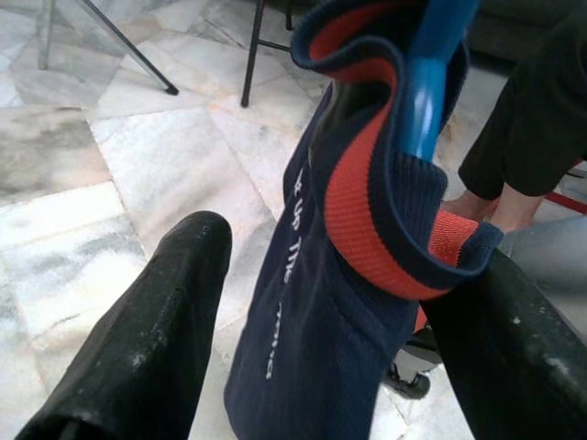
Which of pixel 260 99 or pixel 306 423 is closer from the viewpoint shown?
pixel 306 423

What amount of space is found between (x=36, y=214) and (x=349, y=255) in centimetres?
102.2

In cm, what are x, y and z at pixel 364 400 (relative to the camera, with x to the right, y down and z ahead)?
(1.4, 3.5, 7.1)

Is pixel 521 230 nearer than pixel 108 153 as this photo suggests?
Yes

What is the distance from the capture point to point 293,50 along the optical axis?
0.243 feet

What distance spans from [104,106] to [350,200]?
118.1 centimetres

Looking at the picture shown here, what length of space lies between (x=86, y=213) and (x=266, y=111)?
564 millimetres

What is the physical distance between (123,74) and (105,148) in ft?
0.945

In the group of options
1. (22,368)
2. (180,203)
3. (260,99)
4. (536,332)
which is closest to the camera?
(536,332)

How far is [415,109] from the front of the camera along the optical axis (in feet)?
0.205

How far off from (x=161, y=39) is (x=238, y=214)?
0.716 metres

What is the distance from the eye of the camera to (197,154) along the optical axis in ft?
3.283

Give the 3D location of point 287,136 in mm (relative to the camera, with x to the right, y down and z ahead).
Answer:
(-20, -247, 1062)

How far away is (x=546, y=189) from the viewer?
65.8 cm

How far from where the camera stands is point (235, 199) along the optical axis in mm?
945

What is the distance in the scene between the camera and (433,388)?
77.3 cm

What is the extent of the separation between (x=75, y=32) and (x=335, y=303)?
1.476 meters

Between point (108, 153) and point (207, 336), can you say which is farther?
point (108, 153)

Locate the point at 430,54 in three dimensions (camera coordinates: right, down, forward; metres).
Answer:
(0.023, -0.029, 0.063)

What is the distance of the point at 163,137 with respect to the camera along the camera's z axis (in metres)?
1.019

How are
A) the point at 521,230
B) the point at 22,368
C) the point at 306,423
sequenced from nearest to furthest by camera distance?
the point at 306,423 → the point at 521,230 → the point at 22,368

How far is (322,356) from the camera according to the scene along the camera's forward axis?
0.072 metres

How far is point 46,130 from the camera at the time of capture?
0.993m
